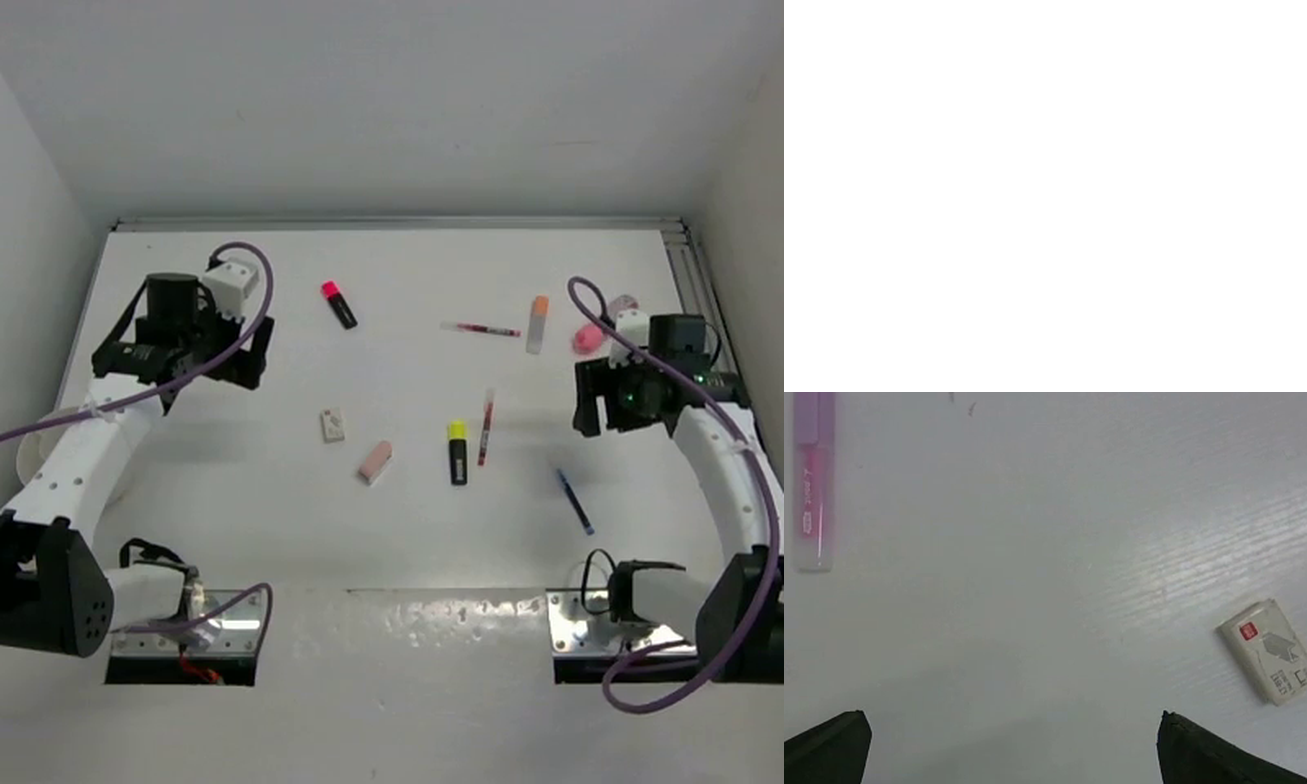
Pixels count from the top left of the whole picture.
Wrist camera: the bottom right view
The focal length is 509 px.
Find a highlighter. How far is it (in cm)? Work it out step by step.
Location: (813, 472)
Edges: (795, 472), (833, 472)
Size in the image = 833 - 795 = 38 px
True size ≈ 2.4 cm
Distance = focal length * true size / size in the image = 509 * 2.4 / 38 = 32.1 cm
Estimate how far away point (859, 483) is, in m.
0.314
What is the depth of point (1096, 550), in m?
0.305
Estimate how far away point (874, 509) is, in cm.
31.4
